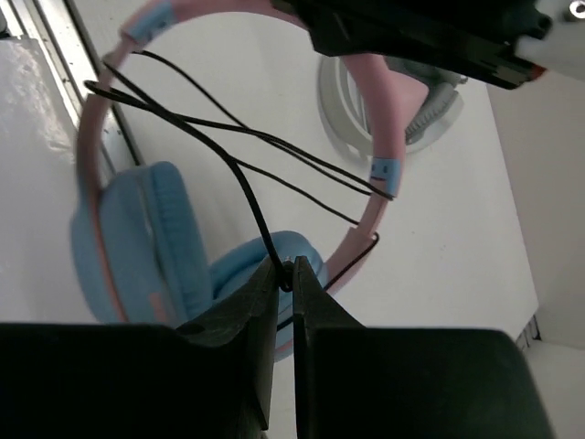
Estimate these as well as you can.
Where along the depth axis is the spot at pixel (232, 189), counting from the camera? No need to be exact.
around 16 inches
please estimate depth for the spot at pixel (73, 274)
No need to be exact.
around 12 inches
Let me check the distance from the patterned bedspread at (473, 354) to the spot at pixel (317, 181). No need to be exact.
not found
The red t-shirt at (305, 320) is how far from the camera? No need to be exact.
red t-shirt not visible
